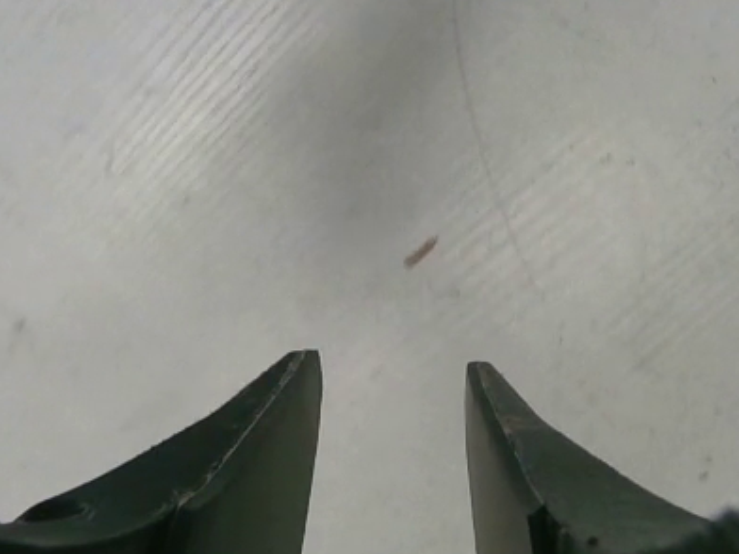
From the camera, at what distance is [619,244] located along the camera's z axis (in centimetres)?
22.4

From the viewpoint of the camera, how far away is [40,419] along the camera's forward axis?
0.794 ft

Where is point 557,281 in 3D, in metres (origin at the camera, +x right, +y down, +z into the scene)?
(0.058, 0.001, 0.228)

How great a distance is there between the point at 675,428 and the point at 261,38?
0.600 feet

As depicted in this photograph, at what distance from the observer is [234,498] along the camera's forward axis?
0.09 m

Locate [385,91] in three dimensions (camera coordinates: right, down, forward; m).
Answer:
(0.005, -0.052, 0.208)

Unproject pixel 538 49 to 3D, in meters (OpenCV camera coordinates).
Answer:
(0.047, -0.063, 0.204)

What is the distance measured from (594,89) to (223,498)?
16.8 cm

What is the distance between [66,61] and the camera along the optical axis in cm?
20.4

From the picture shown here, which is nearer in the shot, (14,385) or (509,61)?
(509,61)

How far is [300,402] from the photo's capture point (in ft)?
0.43

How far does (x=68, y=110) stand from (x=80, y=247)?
4.0cm

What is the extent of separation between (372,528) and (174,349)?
9.3cm

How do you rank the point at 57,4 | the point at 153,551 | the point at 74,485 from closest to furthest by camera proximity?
the point at 153,551 → the point at 57,4 → the point at 74,485

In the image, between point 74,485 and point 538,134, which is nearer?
point 538,134

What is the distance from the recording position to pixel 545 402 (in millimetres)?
243

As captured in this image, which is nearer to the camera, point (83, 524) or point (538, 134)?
point (83, 524)

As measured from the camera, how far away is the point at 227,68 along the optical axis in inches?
8.09

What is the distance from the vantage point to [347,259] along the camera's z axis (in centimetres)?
22.5

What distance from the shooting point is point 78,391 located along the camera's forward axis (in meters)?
0.24

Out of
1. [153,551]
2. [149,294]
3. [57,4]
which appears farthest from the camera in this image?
[149,294]

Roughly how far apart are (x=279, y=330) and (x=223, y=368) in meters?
0.02

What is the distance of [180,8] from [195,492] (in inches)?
6.11
